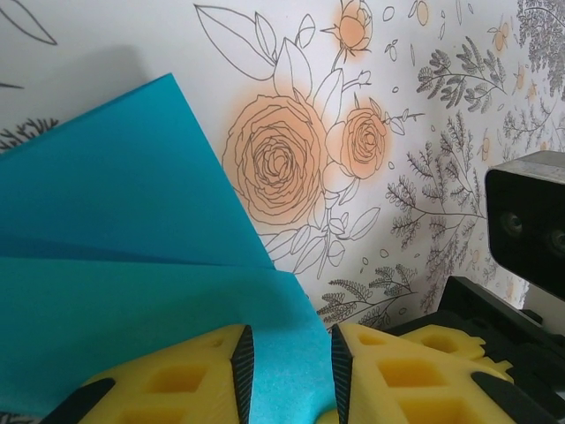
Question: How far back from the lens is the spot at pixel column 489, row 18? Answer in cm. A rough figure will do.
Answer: 19 cm.

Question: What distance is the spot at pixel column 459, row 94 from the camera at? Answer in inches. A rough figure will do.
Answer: 7 in.

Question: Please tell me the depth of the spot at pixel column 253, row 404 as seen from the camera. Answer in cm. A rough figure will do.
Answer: 10 cm.

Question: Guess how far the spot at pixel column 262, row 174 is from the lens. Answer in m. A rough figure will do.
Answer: 0.10 m.

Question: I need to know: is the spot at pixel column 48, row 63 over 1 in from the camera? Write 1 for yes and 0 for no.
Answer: 1

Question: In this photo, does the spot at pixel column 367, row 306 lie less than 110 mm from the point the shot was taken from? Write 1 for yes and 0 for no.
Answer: 0

